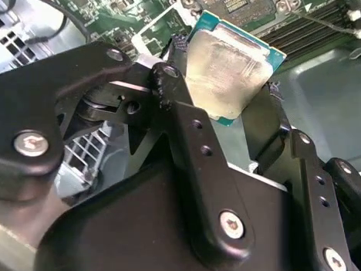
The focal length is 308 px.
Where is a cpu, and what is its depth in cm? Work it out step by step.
Position in the image: (229, 72)
Edges: (186, 50), (257, 91)
Size in the image = √((257 - 186)² + (91 - 50)²) = 82 px
Physical size ≈ 4.1 cm
Distance = focal length × physical size / size in the image = 308 × 4.1 / 82 = 15.4 cm
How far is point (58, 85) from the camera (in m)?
0.079
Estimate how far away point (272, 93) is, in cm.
14.6
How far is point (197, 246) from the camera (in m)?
0.060
